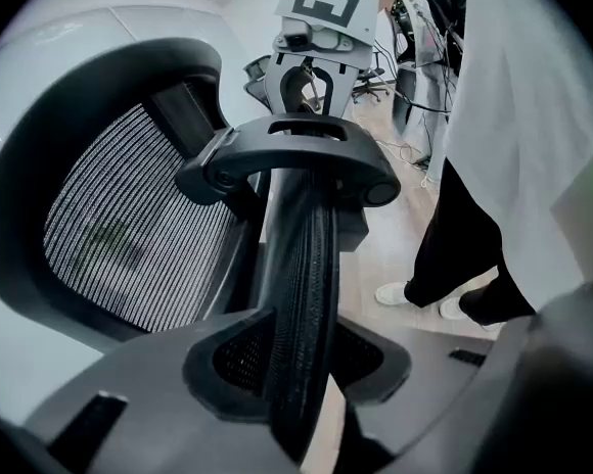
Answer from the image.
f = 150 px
### Tell me the distance from the camera to the point at x=402, y=257. I need it in cm. Roughly is fine. Digits only.
78

### For the log: distance between the point at x=350, y=284 and the point at x=355, y=114 in cm? Roughly is fine. Digits only.
236

### How far away does the point at x=365, y=276 sit from the point where this was shot in cm? Roughly is fine. Digits only.
82

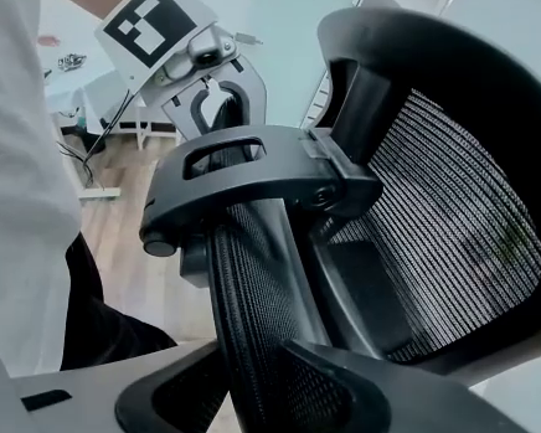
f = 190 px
### Tell me the distance from the camera to the point at x=290, y=111. I need it in cm. Roughly is fine. Digits only.
186

### For the log: distance between the point at x=190, y=86 and the point at x=290, y=111 in cm? Roughly is fine. Digits only.
197

### How far away does the point at x=190, y=86 sit from the point where this was shot in cm? Roughly is fine. Digits only.
16

